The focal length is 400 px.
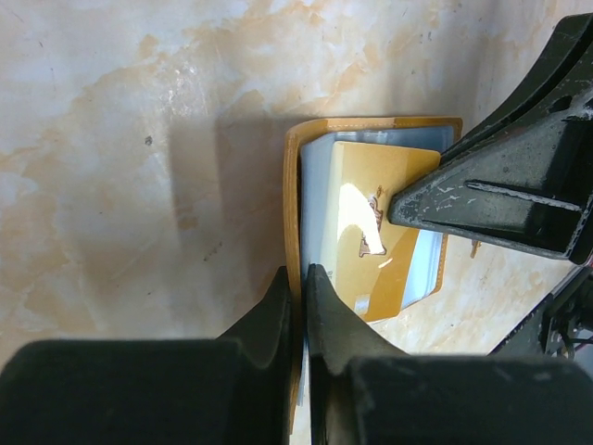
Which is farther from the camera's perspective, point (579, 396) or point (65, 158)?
point (65, 158)

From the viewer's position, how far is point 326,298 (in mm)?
110

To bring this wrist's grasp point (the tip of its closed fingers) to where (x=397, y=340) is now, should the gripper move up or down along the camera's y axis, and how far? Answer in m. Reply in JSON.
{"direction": "down", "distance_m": 0.053}

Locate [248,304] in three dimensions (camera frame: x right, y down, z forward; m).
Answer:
(-0.019, 0.033, 0.160)

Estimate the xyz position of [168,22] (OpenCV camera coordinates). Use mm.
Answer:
(-36, -57, 114)

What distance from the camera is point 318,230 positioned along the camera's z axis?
6.29 inches

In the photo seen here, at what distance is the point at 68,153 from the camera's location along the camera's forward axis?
4.20 inches

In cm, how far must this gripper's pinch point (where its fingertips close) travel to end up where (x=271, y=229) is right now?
2.2

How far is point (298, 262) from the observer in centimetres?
13.8

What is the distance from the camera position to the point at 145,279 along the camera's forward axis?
0.13m

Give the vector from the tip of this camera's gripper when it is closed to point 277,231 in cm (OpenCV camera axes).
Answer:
(-1.0, -1.6, 1.1)

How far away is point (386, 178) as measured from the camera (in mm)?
175

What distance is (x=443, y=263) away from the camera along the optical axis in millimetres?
244

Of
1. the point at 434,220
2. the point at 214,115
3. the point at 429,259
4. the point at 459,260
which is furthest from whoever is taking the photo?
the point at 459,260

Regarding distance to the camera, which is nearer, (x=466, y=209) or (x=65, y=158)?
(x=65, y=158)

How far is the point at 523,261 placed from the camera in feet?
1.15

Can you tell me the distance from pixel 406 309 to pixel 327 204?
0.373 ft

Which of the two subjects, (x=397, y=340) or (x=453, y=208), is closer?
(x=453, y=208)

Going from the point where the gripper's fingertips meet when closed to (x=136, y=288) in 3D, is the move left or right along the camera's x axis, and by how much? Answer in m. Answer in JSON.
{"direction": "left", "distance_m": 0.054}

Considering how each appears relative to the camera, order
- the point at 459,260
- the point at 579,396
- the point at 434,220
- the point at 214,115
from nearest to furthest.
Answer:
1. the point at 579,396
2. the point at 214,115
3. the point at 434,220
4. the point at 459,260

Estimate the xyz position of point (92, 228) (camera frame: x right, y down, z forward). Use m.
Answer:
(-0.059, 0.002, 0.115)

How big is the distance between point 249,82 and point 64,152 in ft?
0.20

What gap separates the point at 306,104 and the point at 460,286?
0.629 feet

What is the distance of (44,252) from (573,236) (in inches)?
7.77

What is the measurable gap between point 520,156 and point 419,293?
9.6 cm

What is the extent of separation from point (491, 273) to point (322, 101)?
0.744ft

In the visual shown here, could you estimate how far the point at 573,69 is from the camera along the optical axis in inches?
6.32
